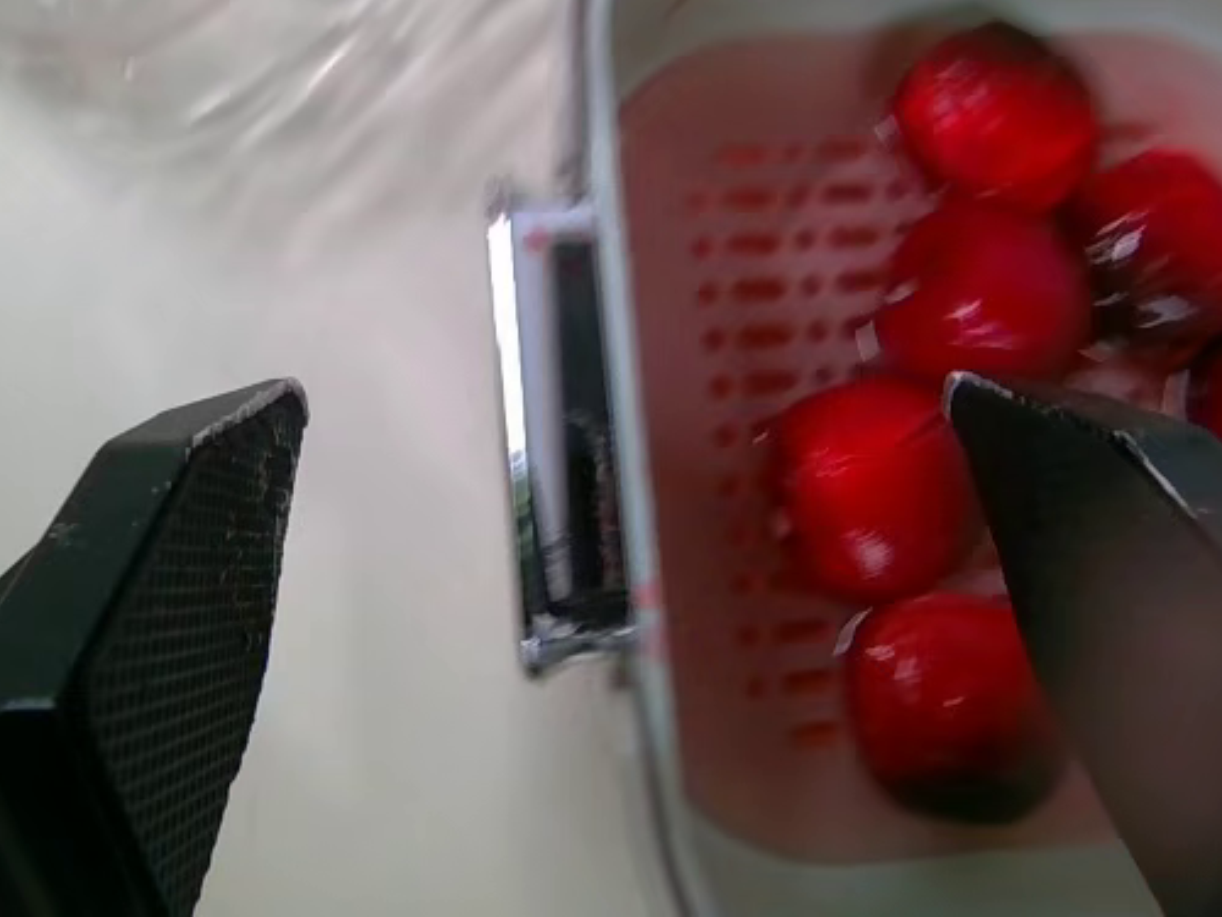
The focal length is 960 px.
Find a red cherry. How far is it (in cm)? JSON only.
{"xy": [995, 116], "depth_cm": 14.2}
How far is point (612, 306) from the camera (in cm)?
9.1
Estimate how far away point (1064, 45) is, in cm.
14.8
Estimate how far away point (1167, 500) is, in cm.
6.7
